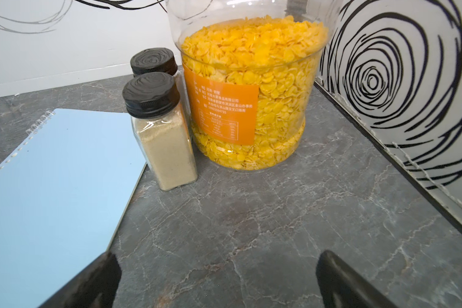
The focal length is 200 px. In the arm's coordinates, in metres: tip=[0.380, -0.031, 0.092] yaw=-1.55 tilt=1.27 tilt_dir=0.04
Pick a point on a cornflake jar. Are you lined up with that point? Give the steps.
Cornflake jar: at (251, 89)
Going straight down, the gripper lands at: (223, 303)
Offset right in the picture ≈ 0.025 m
Offset up in the picture ≈ 0.104 m
Picture right, in the arm's axes = (cos(yaw), sin(yaw)) = (cos(-1.55), sin(-1.55)) = (0.021, -1.000)
Picture up, in the arm's axes = (-sin(yaw), cos(yaw)) = (1.000, 0.021)
Move = offset right × picture right + offset up × picture up = 0.025 × (0.021, -1.000) + 0.104 × (1.000, 0.021) = (0.105, -0.023) m
New position = tip + move = (0.380, -0.031) + (0.105, -0.023) = (0.485, -0.054) m
Length of the move = √(0.105² + (-0.023)²) = 0.107 m
Lined up (within 0.02 m)? 0.107 ≥ 0.02, so no
